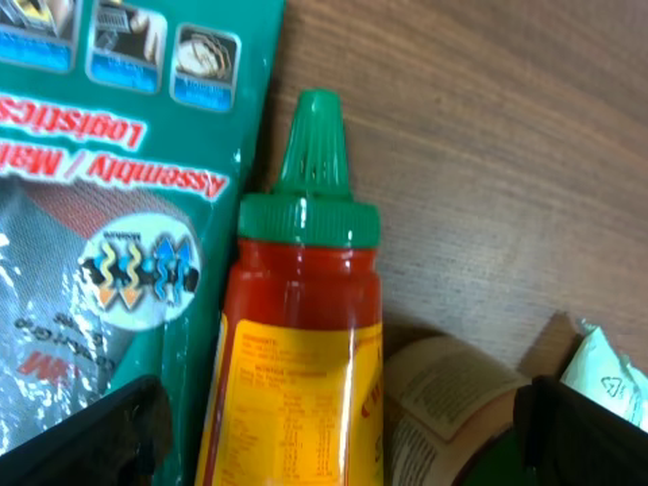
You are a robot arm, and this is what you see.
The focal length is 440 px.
Which of the bottle at (296, 411) or the pack would come nearer the other if slid rightward in the camera's view? -> the pack
If objects are stored in an array ordered by image column, with index 0 at the left, which gets the last index: the pack or the bottle at (296, 411)? -> the bottle
Taking image rows numbered from the bottom, is the row of the bottle at (296, 411) minus the row of the pack negative or positive? -> negative
